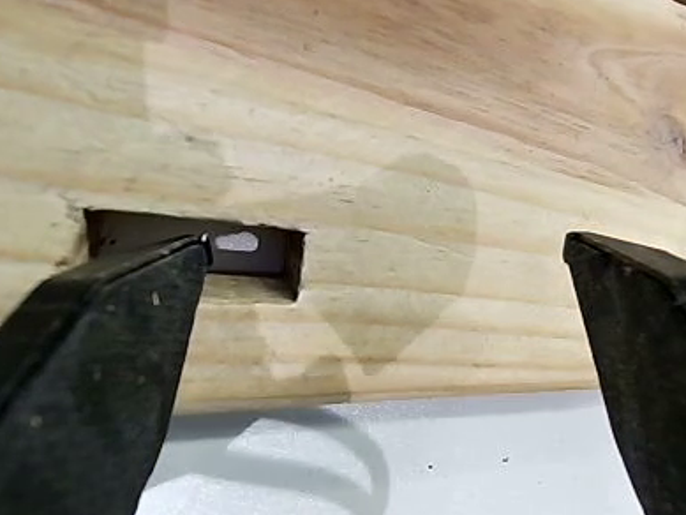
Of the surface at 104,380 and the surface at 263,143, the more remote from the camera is the surface at 263,143.
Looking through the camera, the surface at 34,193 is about 9.3cm away.
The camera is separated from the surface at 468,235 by 12.5cm.
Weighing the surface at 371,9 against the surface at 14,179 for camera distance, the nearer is the surface at 14,179.
